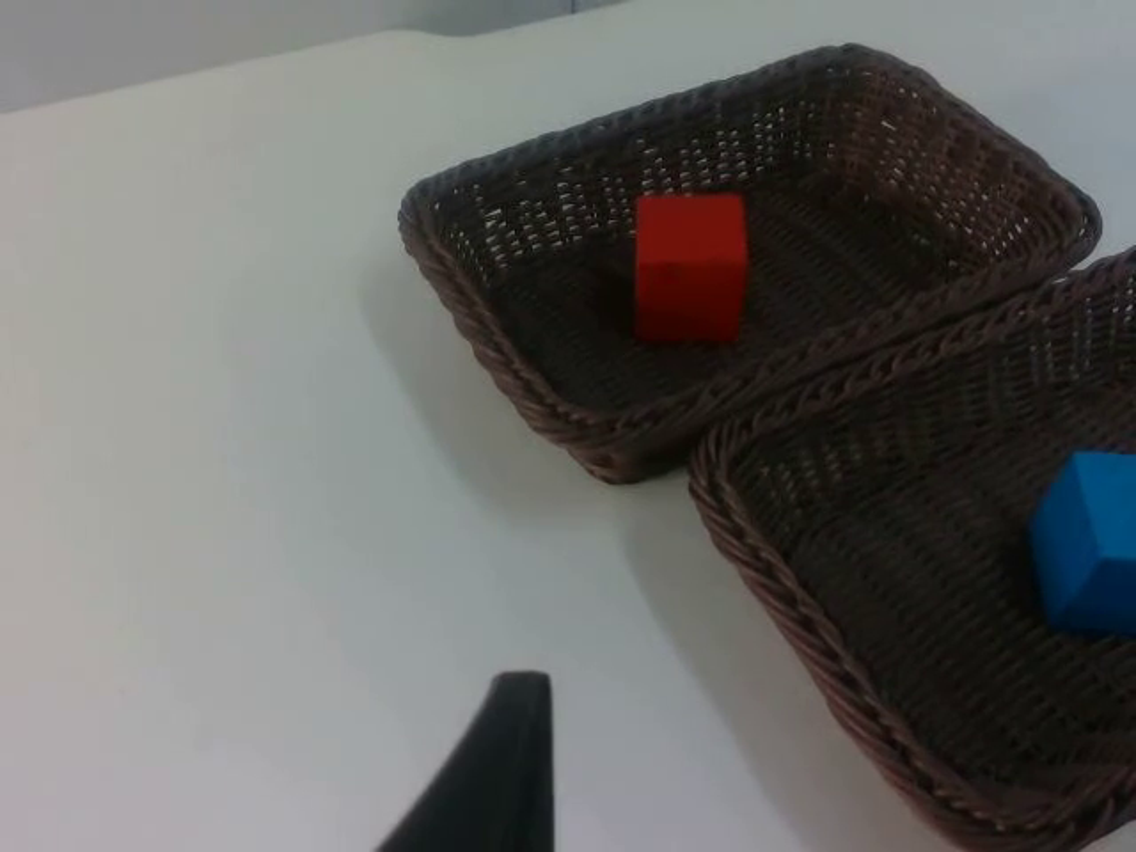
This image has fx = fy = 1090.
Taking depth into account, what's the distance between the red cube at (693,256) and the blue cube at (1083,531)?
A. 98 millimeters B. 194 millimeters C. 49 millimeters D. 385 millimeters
B
